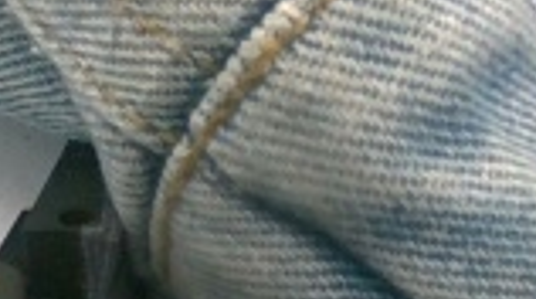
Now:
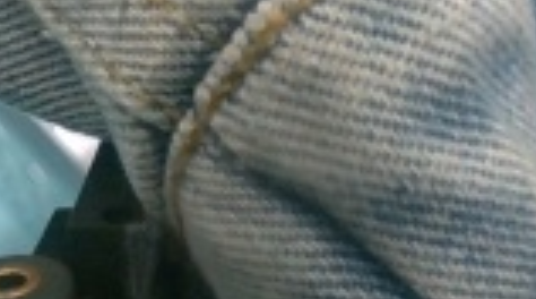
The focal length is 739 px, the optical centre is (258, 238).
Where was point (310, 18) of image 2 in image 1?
moved
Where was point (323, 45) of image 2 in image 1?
moved
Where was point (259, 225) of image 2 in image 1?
moved
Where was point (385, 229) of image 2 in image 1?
moved
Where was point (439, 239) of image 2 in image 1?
moved
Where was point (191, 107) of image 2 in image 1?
moved
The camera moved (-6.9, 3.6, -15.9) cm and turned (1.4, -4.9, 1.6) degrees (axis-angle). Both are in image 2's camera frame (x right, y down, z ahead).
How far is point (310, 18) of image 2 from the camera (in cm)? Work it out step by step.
Match in image 1: it moved, so can't triangulate
Estimated depth ≈ 6.7 cm
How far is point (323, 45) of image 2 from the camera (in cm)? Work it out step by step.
Match in image 1: it moved, so can't triangulate
Estimated depth ≈ 6.7 cm
